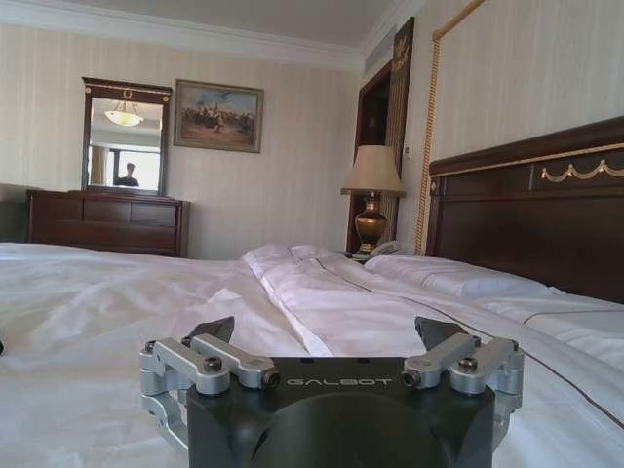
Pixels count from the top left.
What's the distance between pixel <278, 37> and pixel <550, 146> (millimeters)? 2971 mm
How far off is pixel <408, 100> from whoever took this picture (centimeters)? 261.0 cm
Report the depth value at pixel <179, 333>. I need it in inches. 26.8 in
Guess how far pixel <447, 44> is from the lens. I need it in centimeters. 213.9 cm
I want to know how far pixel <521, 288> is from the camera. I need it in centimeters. 122.8 cm
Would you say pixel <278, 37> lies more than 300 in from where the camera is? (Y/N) N
